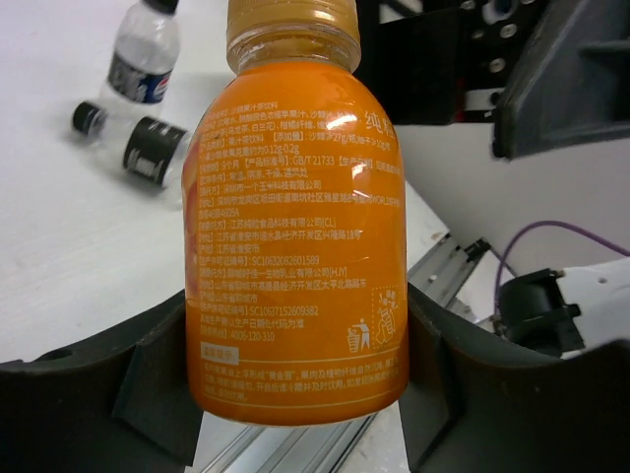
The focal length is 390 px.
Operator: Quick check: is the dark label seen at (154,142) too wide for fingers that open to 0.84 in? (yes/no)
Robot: Yes.
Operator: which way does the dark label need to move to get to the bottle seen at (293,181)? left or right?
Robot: Right.
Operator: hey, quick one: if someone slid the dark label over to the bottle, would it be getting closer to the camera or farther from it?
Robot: Closer.
